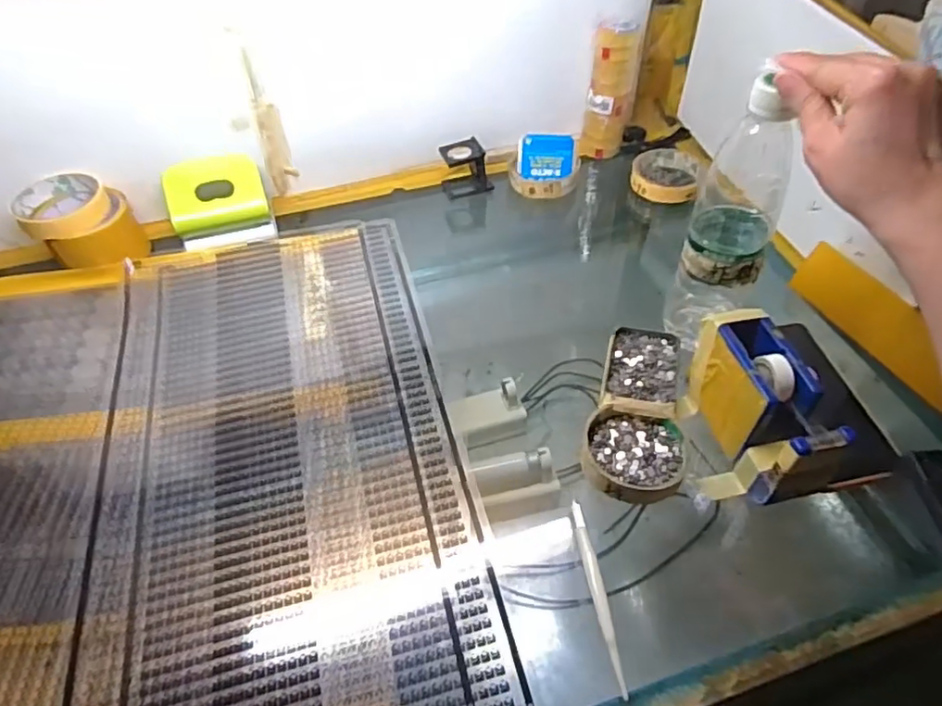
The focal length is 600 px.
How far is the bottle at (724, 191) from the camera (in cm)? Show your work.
Edges: (769, 62), (687, 354)
True size across the view ≈ 24.1 cm
Apparent size = sqrt((769 - 687)^2 + (354 - 62)^2) = 303 px
Distance from the camera = focal length * true size / apparent size = 600 * 24.1 / 303 = 47.7 cm
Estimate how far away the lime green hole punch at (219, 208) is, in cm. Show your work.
Edges: (166, 209), (266, 192)
True size across the view ≈ 10.9 cm
Apparent size = sqrt((266 - 166)^2 + (209 - 192)^2) = 101 px
Distance from the camera = focal length * true size / apparent size = 600 * 10.9 / 101 = 64.8 cm
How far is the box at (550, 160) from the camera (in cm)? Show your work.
Edges: (517, 157), (576, 157)
True size across the view ≈ 6.8 cm
Apparent size = 576 - 517 = 59 px
Distance from the camera = focal length * true size / apparent size = 600 * 6.8 / 59 = 69.2 cm
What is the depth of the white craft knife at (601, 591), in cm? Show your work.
Edges: (572, 500), (627, 700)
True size across the view ≈ 14.0 cm
Apparent size = sqrt((627 - 572)^2 + (700 - 500)^2) = 207 px
Distance from the camera = focal length * true size / apparent size = 600 * 14.0 / 207 = 40.6 cm
